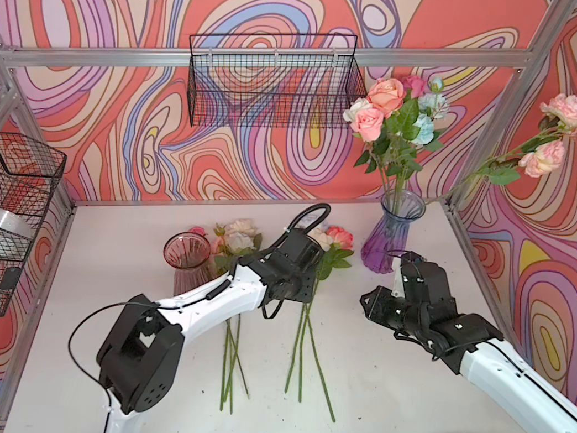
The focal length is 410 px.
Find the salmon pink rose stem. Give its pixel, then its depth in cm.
(386, 95), 77.9 cm
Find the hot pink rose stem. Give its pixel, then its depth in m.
(416, 86), 0.885 m
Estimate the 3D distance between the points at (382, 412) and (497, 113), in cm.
79.9
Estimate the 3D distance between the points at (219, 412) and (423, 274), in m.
0.50
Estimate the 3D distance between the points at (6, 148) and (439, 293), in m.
0.97
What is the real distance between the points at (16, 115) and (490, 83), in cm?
116.5
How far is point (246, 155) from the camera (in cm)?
115.7
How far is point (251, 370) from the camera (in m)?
0.90
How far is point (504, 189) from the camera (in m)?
1.05
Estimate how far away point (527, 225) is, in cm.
96.7
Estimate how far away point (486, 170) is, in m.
0.79
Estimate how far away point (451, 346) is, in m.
0.57
